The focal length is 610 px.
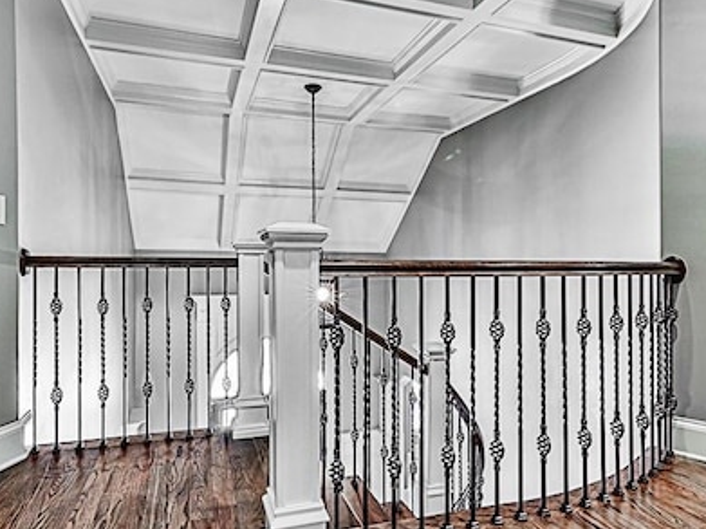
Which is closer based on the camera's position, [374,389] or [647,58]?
[647,58]

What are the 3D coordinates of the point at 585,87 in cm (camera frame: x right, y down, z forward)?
(181, -138, 457)

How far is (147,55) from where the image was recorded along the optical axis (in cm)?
400

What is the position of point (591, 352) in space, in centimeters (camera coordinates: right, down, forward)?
(174, 64, 445)

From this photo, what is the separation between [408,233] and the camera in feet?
23.7

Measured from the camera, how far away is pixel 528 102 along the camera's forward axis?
17.8 feet

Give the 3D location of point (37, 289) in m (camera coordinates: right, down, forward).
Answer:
(-1.66, 0.12, 3.31)

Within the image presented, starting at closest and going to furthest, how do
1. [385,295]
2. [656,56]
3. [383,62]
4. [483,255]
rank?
[656,56]
[383,62]
[483,255]
[385,295]

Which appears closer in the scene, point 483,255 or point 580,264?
point 580,264

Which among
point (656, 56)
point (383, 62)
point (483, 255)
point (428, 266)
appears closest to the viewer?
point (428, 266)

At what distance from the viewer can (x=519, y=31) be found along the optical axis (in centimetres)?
374

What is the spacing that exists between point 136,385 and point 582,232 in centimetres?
437

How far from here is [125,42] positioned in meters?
3.89

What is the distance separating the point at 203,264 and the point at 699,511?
2.50 m

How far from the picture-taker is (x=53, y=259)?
2973mm

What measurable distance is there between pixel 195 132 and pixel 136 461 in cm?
334

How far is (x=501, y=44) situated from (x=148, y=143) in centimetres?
322

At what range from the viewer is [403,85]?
464 cm

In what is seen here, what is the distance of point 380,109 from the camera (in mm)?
5294

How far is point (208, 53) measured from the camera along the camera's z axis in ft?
13.3

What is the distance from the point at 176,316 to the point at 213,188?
69.6 inches

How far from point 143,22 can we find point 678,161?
3.24 meters

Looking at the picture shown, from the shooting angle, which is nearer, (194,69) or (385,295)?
(194,69)
